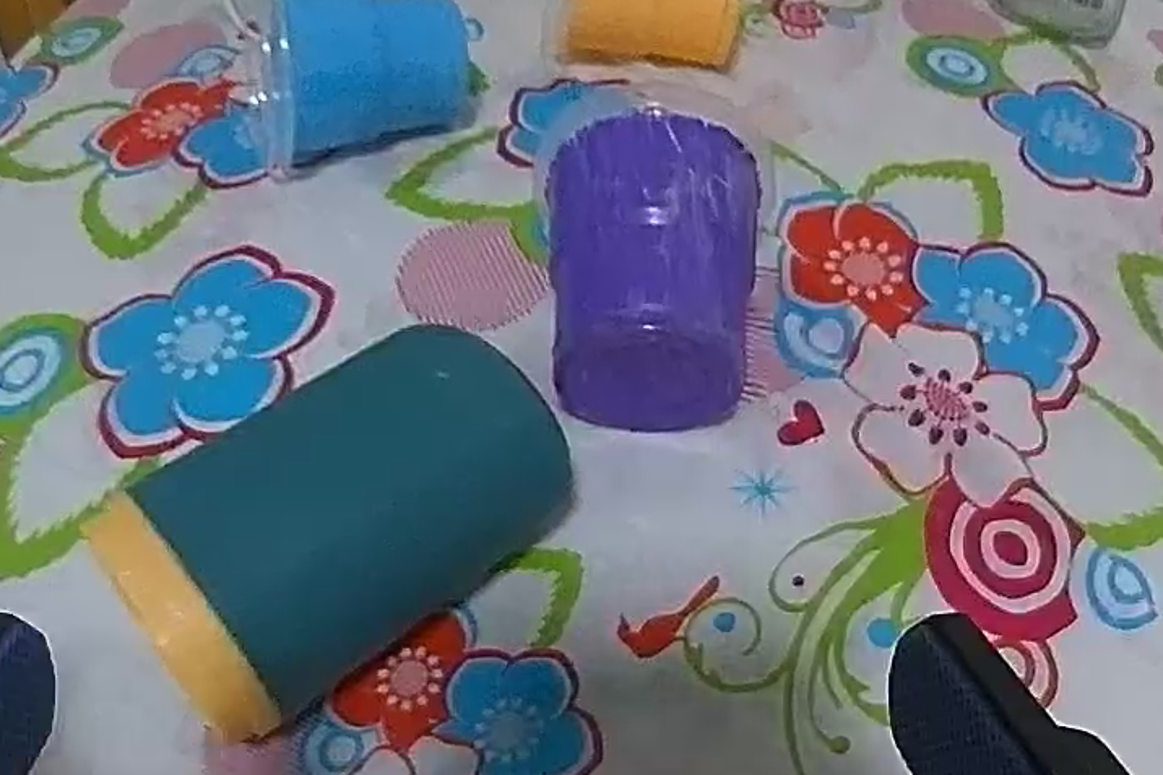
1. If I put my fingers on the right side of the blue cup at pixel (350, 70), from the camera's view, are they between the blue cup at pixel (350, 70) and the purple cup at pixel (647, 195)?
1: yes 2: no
1
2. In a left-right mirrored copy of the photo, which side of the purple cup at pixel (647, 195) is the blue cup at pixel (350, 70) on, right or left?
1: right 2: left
1
